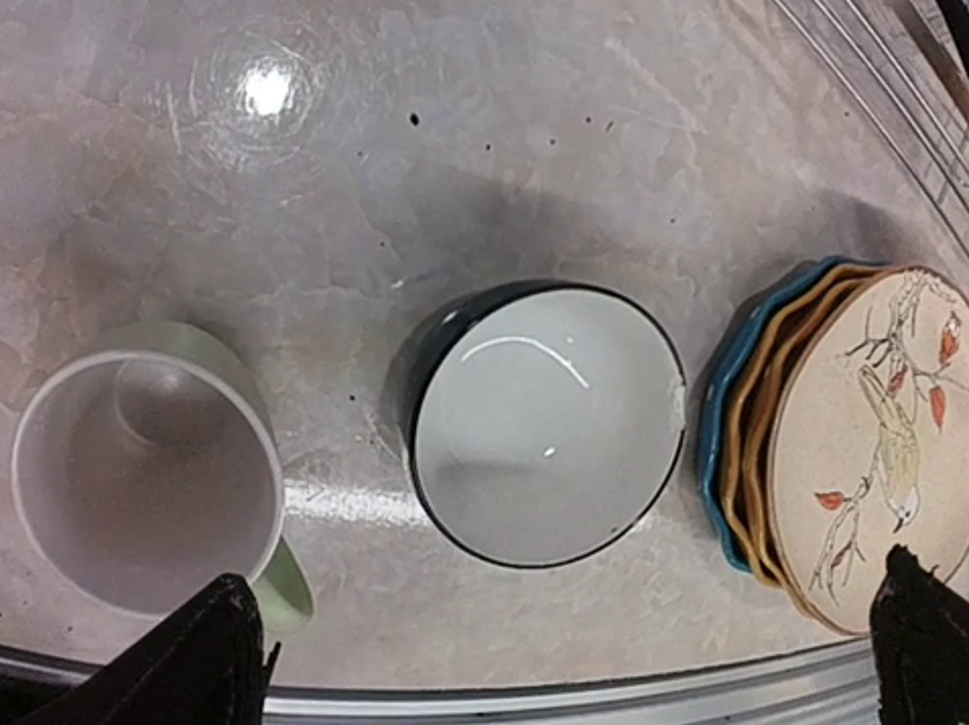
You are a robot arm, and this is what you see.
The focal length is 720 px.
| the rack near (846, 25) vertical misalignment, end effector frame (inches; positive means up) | +1.6 |
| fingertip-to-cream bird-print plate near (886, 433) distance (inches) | 12.5 |
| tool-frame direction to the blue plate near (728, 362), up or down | down |
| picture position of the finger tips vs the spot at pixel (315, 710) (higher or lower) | higher |
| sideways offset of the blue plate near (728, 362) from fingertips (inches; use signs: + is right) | +3.4 |
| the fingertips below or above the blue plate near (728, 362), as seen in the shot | below |
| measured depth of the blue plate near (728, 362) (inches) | 13.9 |
